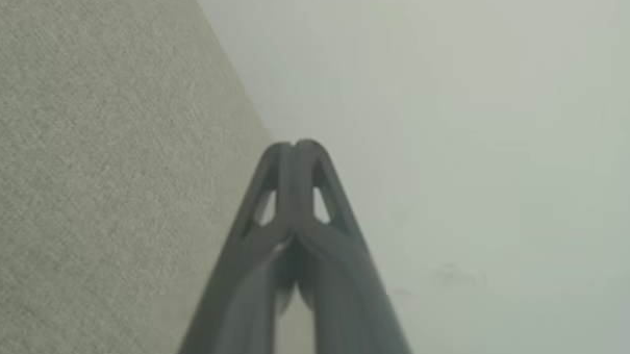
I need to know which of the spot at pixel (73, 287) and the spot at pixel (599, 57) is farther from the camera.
spot at pixel (599, 57)
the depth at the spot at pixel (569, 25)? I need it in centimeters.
59.7
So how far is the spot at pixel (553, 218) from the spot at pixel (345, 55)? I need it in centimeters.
42.4
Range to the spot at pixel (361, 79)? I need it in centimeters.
66.4
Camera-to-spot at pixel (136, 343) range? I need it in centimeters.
22.5
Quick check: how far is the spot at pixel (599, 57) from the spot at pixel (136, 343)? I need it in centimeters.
62.6
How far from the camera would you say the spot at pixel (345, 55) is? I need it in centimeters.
64.3
